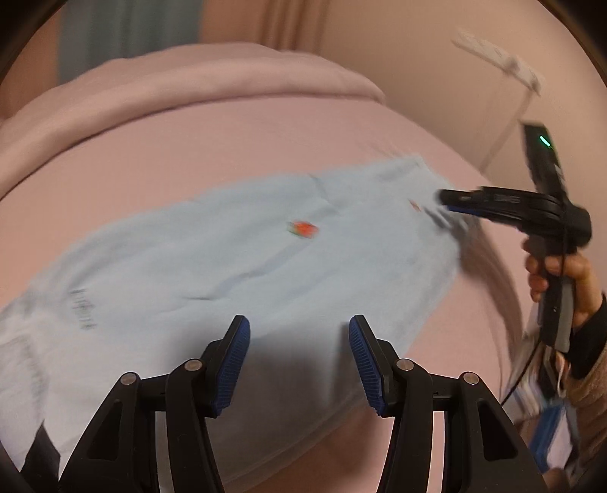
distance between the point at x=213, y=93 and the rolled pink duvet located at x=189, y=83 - 50 mm.
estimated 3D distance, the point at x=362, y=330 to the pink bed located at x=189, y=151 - 236 mm.
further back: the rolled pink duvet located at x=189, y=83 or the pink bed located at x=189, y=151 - The rolled pink duvet.
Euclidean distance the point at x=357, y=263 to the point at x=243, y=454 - 142 mm.
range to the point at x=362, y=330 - 100 mm.
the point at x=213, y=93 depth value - 314 mm.
